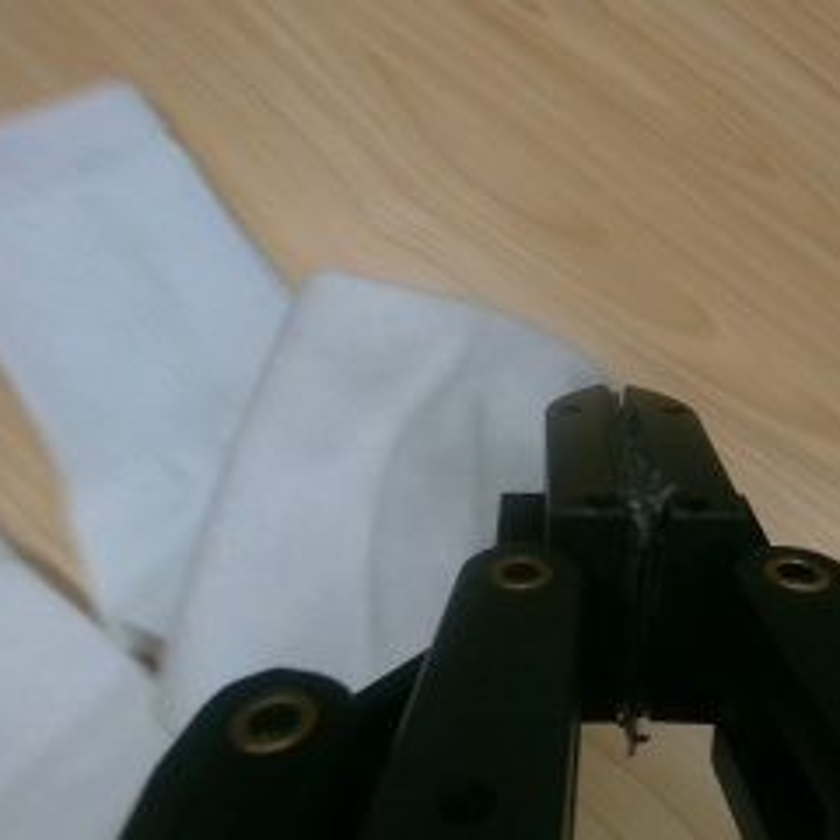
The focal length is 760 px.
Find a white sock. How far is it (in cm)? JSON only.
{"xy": [124, 295], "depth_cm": 20.3}
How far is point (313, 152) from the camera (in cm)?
22.9
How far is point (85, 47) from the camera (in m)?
0.232
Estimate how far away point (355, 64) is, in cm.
24.3
